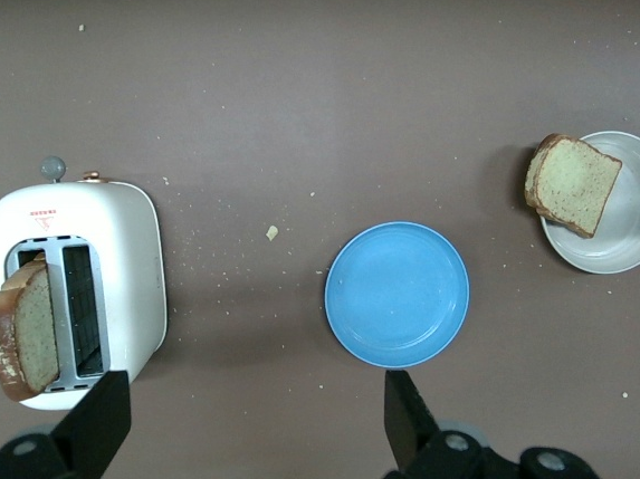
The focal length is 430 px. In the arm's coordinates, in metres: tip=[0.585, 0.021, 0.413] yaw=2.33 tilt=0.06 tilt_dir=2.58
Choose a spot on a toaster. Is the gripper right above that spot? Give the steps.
Toaster: at (93, 224)
Where the gripper would land: (261, 239)
Gap right in the image: about -0.158 m
Gap up in the image: about 0.040 m
Image right, in the arm's axes = (cos(yaw), sin(yaw)) = (cos(2.33), sin(2.33)) = (-0.688, 0.725)
Image up, in the arm's axes = (-sin(yaw), cos(yaw)) = (-0.725, -0.688)
Move = gap right * image right + gap up * image up = -0.158 * (-0.688, 0.725) + 0.040 * (-0.725, -0.688) = (0.080, -0.142) m
Goal = tip + move = (0.585, 0.021) + (0.080, -0.142) = (0.665, -0.121) m
Length of the move = sqrt(0.080^2 + (-0.142)^2) = 0.163 m
Lined up (within 0.02 m)? 0.163 >= 0.02, so no
